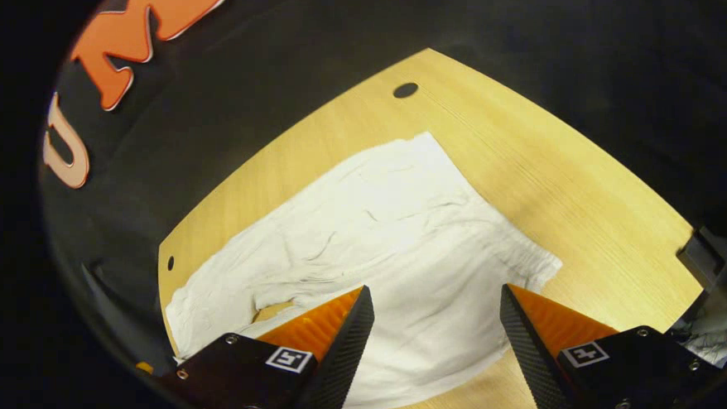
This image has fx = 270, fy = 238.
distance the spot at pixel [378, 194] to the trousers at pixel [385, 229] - 6.6 cm.
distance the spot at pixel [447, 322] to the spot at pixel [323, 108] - 57.9 cm.
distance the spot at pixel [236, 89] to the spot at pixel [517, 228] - 57.1 cm.
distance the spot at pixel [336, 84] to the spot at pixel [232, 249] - 45.9 cm.
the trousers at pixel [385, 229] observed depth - 35.0 cm.
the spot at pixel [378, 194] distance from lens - 38.5 cm.
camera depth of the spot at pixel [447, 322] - 25.2 cm.
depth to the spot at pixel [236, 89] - 45.7 cm.
